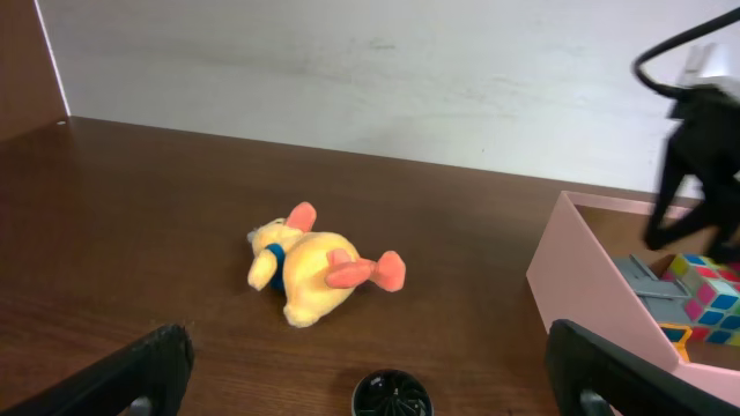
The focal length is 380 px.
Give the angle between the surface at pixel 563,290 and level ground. Around 90°.
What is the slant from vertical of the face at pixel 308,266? Around 41°.
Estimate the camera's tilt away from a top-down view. Around 59°.
